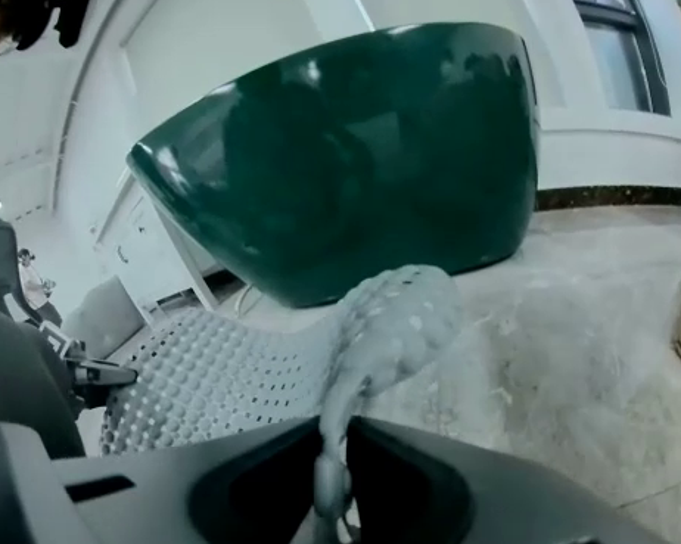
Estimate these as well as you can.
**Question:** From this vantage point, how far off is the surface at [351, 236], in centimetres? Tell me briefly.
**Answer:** From the lens, the surface at [351, 236] is about 48.2 centimetres away.

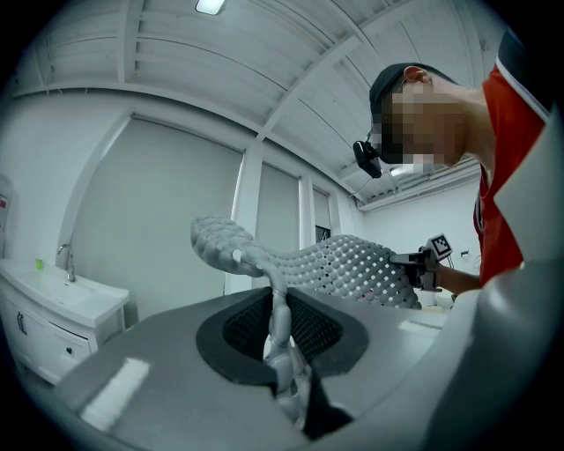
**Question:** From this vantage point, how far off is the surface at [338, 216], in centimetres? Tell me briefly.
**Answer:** From the lens, the surface at [338, 216] is about 227.3 centimetres away.

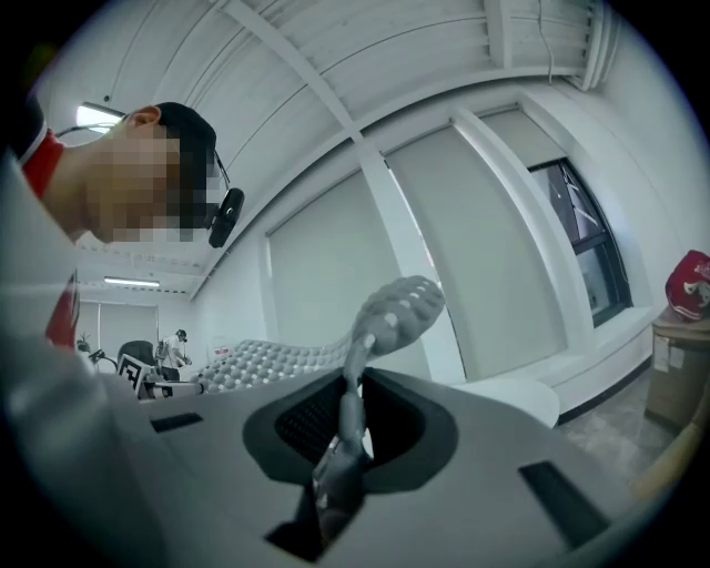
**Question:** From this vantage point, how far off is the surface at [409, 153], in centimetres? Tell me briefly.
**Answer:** From the lens, the surface at [409, 153] is about 118.8 centimetres away.

